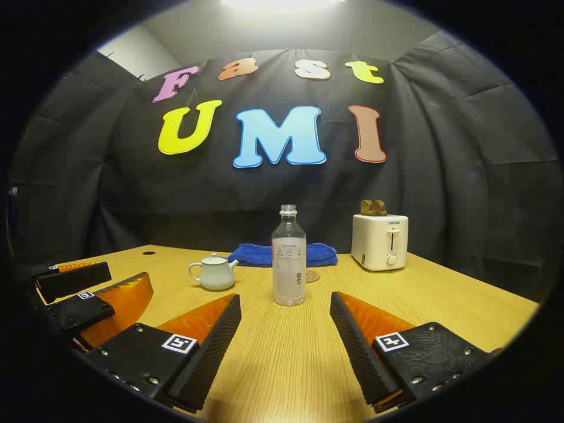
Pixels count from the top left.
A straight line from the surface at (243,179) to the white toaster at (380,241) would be 20.4 inches long.
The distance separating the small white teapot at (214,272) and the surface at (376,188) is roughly 25.4 inches.
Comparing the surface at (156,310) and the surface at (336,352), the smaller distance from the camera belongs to the surface at (336,352).
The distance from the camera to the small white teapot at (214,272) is 13.9 inches.
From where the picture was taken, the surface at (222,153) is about 26.8 inches away.
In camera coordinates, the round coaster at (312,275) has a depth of 17.6 inches.
